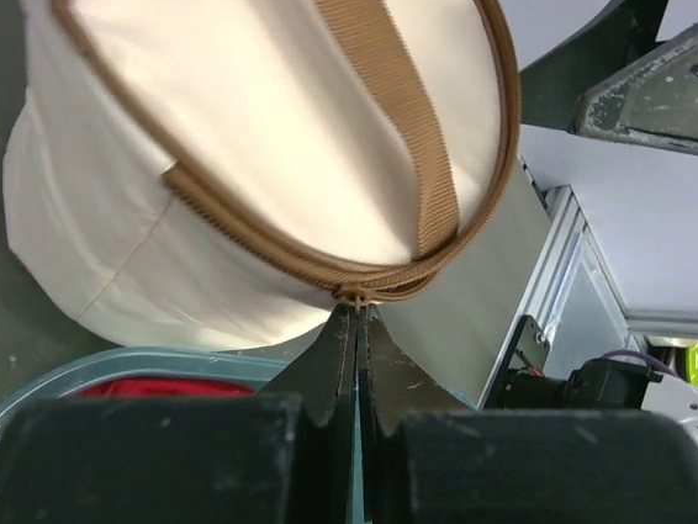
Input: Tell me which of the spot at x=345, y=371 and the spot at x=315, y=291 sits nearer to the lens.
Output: spot at x=345, y=371
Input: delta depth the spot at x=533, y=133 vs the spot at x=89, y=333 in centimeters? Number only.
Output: 34.3
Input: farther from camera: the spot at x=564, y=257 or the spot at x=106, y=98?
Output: spot at x=564, y=257
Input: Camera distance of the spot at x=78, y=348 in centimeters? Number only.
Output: 26.6
